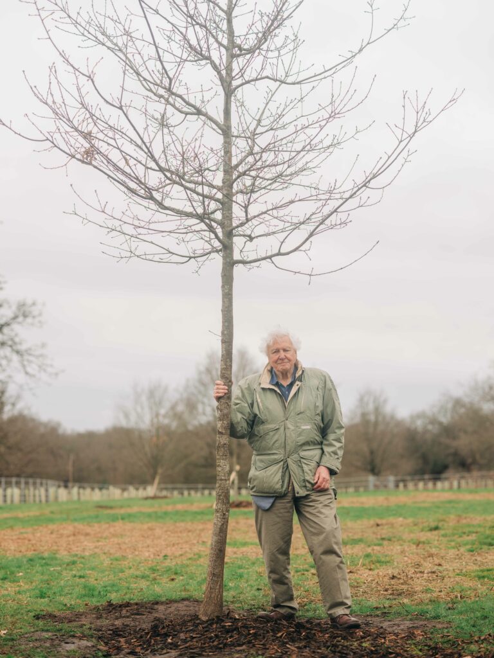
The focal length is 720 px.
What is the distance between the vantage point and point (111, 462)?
6925cm

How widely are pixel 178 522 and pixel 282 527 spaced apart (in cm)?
1300

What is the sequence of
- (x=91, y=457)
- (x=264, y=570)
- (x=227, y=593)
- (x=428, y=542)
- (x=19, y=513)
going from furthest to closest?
(x=91, y=457) > (x=19, y=513) > (x=428, y=542) > (x=264, y=570) > (x=227, y=593)

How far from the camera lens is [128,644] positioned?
5320mm

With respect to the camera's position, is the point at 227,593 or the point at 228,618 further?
the point at 227,593

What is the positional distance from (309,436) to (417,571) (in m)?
3.73

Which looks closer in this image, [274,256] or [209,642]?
[209,642]

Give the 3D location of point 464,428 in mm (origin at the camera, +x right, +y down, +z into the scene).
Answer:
(20228, 9232, 66875)

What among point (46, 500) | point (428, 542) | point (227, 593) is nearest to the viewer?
point (227, 593)

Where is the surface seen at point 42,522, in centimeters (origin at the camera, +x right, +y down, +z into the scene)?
(-529, 501, 1859)

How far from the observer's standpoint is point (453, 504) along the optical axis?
22469 millimetres

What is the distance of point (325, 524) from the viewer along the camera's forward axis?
575 centimetres

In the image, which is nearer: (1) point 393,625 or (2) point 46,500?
(1) point 393,625

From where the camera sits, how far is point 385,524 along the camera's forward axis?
611 inches

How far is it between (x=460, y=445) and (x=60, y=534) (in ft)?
179

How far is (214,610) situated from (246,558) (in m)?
4.61

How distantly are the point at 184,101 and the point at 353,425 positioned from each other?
64039 millimetres

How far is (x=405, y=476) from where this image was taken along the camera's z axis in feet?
216

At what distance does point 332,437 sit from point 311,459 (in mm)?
258

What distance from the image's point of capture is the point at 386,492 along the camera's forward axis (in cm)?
3628

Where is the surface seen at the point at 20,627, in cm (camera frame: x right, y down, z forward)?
(-185, 244, 589)

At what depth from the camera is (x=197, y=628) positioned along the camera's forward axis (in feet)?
18.4

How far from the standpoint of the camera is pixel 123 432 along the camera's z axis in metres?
58.1
